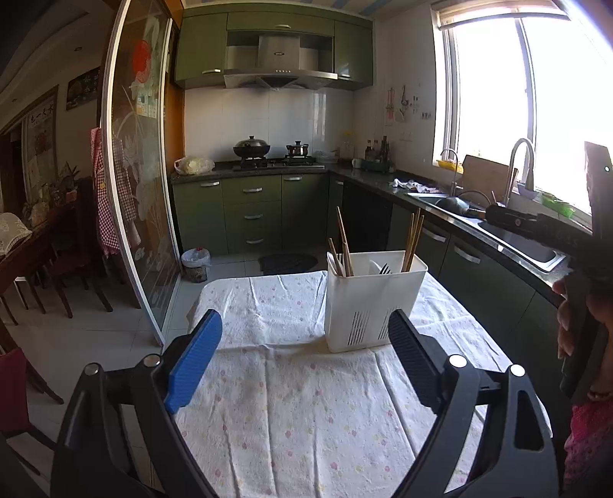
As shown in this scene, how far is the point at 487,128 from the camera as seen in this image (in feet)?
3.37

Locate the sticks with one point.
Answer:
(345, 249)

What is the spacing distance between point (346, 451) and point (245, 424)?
0.14 m

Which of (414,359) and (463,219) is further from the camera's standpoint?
(463,219)

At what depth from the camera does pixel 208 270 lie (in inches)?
76.35

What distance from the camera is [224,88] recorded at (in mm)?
1784

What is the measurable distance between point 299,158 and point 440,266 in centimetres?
160.8

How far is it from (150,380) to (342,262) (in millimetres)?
311

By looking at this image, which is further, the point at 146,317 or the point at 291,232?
the point at 291,232

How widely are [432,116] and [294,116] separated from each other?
53.42 inches

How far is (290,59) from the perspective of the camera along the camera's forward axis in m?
1.56

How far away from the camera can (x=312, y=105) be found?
2.11 meters

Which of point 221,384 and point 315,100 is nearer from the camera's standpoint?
point 221,384

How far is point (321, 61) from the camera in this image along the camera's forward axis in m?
1.77

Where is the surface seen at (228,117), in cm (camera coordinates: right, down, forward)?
(-73.7, -130.2, 194.3)

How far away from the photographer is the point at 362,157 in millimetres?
2227

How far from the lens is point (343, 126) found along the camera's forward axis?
2294mm

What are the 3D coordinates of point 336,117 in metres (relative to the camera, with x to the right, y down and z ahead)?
(0.345, -1.438, 2.228)
